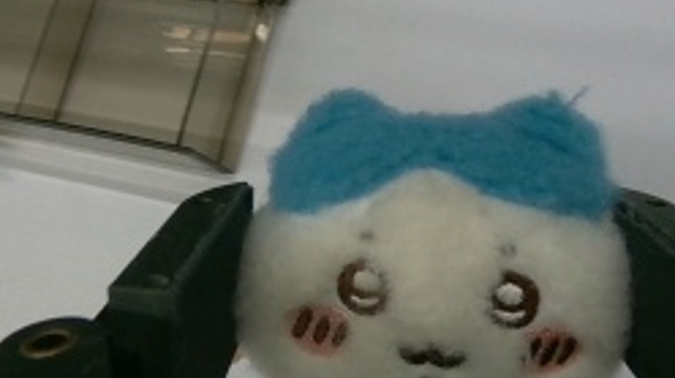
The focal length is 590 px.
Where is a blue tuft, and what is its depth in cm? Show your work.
Pixel: (523, 153)
Endpoints: (279, 151), (603, 154)
Span in the image = √((603 - 279)² + (154 - 151)²) = 324 px
Physical span ≈ 4.1 cm
Depth = focal length × physical span / span in the image = 590 × 4.1 / 324 = 7.5 cm
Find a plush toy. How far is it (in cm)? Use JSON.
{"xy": [434, 295], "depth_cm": 6.6}
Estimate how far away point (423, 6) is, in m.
0.208
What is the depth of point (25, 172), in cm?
22.4
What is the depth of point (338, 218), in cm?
6.9
